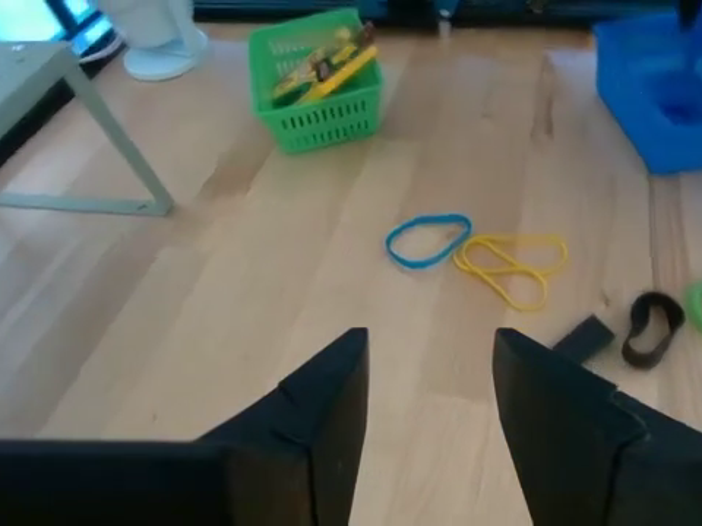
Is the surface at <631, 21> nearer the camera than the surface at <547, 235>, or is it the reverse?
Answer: the surface at <547, 235>
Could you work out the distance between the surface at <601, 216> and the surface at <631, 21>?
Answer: approx. 19.4 centimeters
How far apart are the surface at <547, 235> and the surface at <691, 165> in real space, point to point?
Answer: approx. 13.1 centimeters
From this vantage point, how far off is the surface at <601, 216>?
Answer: approx. 34.9 centimeters
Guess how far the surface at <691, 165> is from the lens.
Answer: approx. 35.0 centimeters
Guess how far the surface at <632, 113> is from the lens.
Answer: approx. 36.8 centimeters
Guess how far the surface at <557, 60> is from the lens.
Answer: approx. 47.8 centimeters
